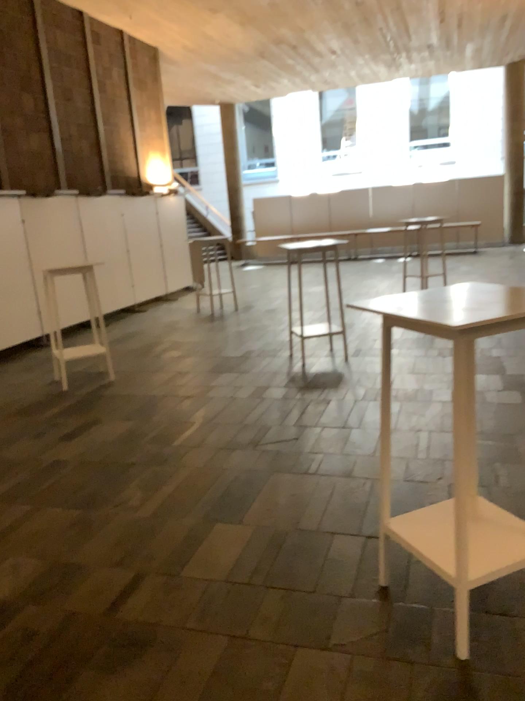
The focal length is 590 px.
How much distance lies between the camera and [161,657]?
2.12 meters

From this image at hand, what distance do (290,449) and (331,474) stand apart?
1.48 ft

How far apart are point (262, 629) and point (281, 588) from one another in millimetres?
250

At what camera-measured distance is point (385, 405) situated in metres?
2.78

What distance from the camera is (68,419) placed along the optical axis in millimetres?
4707

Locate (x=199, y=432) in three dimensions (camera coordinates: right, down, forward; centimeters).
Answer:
(-45, 65, 427)

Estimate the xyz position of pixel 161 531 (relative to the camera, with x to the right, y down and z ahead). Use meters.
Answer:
(-0.51, 0.95, 2.99)

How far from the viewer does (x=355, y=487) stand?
10.8ft

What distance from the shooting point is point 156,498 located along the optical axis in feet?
11.0

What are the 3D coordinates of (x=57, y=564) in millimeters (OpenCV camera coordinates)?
(-957, 1037, 2771)

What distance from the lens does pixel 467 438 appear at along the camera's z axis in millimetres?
2238

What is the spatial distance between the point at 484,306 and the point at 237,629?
1.48 meters

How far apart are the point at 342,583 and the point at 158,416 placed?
2507 mm

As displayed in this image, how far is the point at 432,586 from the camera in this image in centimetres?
233

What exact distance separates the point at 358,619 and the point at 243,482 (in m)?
1.32

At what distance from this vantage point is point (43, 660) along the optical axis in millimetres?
2166

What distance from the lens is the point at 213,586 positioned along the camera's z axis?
250cm

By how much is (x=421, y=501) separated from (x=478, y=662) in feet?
3.54
